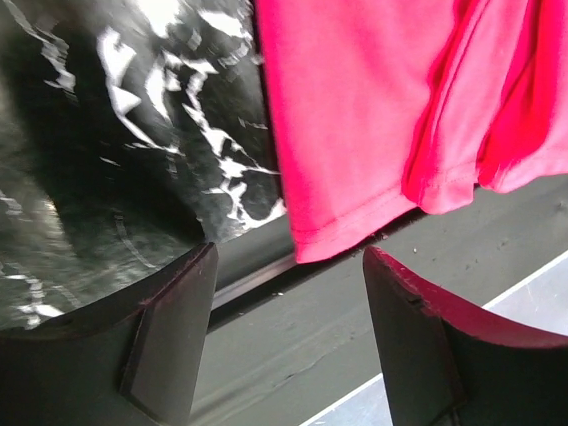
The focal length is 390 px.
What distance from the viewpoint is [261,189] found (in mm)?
154

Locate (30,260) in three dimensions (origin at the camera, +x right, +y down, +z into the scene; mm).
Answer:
(-83, 16, 129)

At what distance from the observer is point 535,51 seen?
0.553 feet

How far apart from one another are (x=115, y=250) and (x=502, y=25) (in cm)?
17.3

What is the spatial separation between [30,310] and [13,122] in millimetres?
68

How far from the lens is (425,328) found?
0.082m

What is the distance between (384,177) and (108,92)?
0.112 m

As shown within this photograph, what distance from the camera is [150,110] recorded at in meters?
0.121

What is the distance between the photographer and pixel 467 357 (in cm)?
6.2

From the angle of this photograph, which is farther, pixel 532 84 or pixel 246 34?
pixel 532 84

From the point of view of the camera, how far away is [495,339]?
63 mm

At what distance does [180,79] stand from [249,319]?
0.379 ft

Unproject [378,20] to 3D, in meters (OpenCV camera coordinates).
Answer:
(0.032, -0.066, 0.131)

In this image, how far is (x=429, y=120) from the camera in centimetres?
16.0

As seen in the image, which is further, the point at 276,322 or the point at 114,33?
the point at 276,322

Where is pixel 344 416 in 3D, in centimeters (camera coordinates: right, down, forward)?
(4.3, 14.6, 27.8)

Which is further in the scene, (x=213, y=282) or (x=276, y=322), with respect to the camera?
(x=276, y=322)

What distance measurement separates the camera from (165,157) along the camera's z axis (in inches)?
5.16

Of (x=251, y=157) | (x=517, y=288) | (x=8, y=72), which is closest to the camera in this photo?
(x=8, y=72)

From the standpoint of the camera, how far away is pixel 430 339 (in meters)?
0.079

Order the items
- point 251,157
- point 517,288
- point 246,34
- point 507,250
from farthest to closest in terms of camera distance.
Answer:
point 517,288
point 507,250
point 251,157
point 246,34

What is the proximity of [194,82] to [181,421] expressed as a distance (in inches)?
3.95

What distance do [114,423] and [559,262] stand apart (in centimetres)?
35.0
